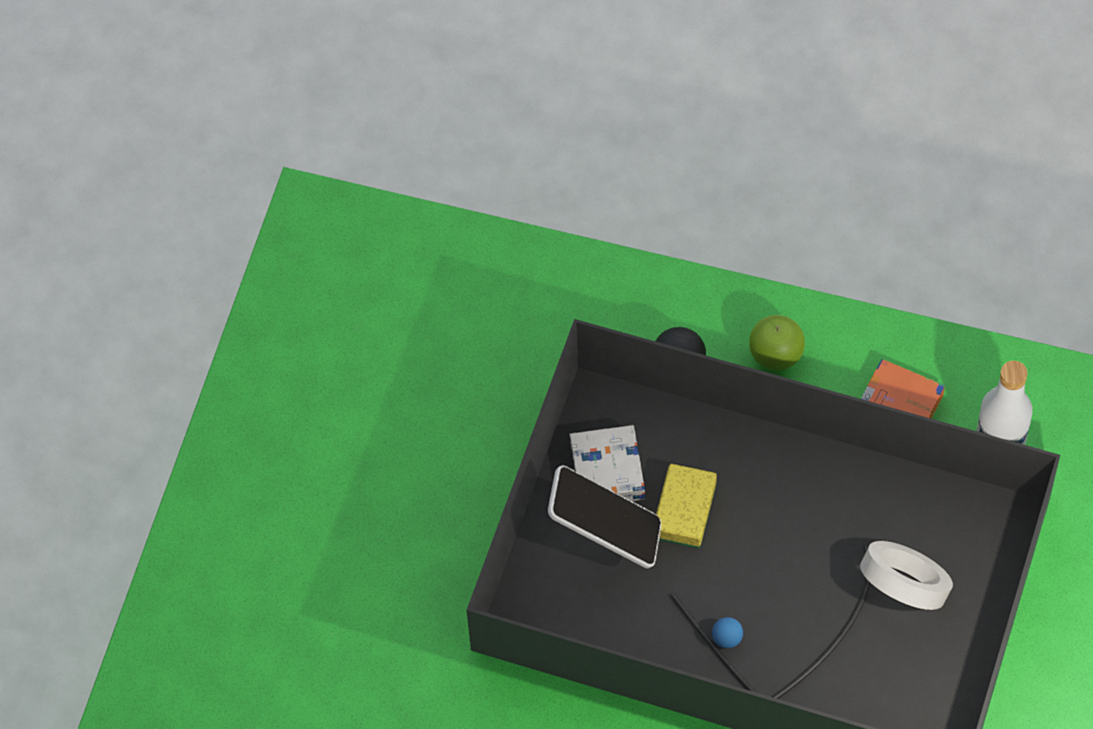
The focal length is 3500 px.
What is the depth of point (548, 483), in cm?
423.4
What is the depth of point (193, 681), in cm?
412.9
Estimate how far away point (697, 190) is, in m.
5.125
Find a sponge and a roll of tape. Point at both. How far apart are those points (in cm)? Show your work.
Sponge: pixel (686, 504), depth ≈ 418.3 cm
Roll of tape: pixel (902, 585), depth ≈ 406.3 cm
Difference across the image ≈ 26.1 cm
Depth difference = 418.3 - 406.3 = 12.0 cm
Total distance = √(difference across the image² + depth difference²) = √(26.1² + 12.0²) = 28.7 cm
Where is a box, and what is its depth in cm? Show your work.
Location: (903, 390)
Edge pixels: (871, 378), (936, 406)
Apparent span = √((936 - 871)² + (406 - 378)²) = 71 px
True span ≈ 8.6 cm
Distance from the camera = focal length × true span / apparent span = 3500 × 8.6 / 71 = 423.9 cm
